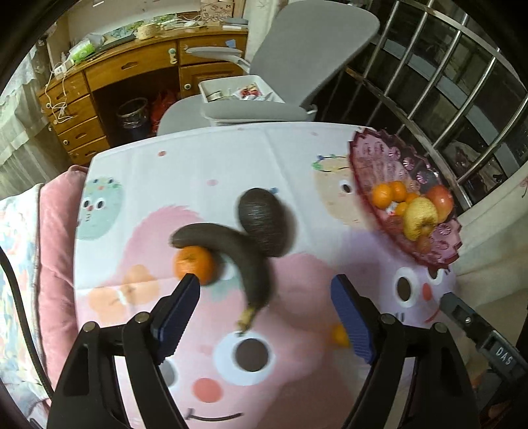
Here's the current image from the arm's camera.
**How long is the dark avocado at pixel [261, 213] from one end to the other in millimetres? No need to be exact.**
78 millimeters

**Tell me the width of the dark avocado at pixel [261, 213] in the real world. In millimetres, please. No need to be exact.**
51 millimeters

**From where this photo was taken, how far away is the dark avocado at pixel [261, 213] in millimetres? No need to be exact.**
217 millimeters

